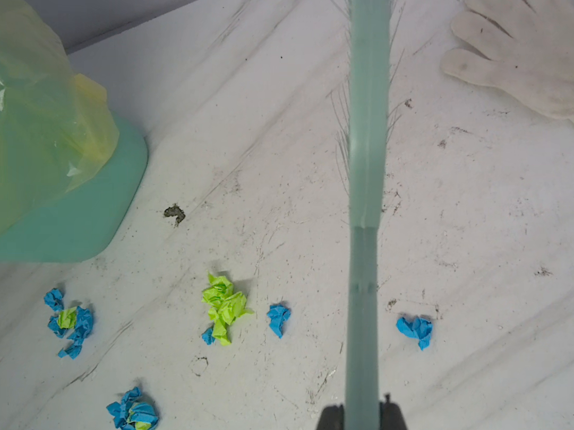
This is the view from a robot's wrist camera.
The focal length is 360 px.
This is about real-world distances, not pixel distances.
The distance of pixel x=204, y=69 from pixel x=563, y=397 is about 51 centimetres.
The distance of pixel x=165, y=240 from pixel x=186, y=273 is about 5 centimetres.
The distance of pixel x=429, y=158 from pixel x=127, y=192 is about 37 centimetres.
